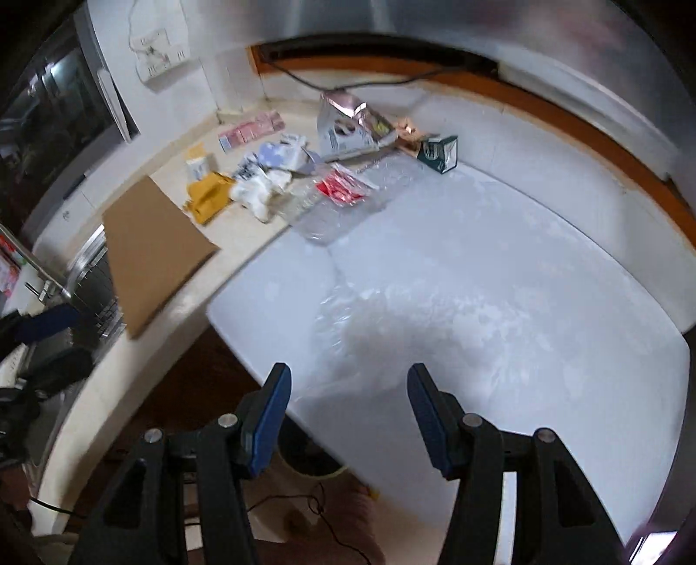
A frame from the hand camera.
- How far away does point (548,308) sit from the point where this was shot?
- around 0.22 metres
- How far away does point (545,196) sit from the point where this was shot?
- around 0.27 metres
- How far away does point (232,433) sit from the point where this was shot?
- around 0.07 metres
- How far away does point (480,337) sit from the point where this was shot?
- around 0.22 metres
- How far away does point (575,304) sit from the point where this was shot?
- around 0.22 metres
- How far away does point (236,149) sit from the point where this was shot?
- around 0.44 metres
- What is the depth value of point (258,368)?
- around 0.22 metres
